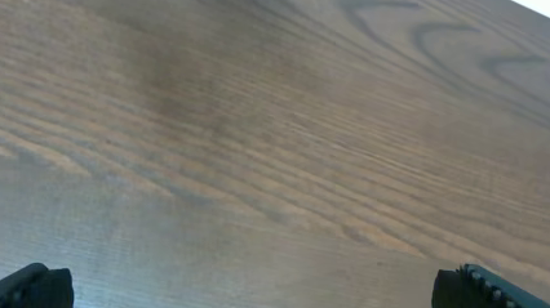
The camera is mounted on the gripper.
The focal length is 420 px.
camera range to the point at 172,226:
369mm
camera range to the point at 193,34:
401mm
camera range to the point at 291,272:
400mm
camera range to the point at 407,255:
446mm
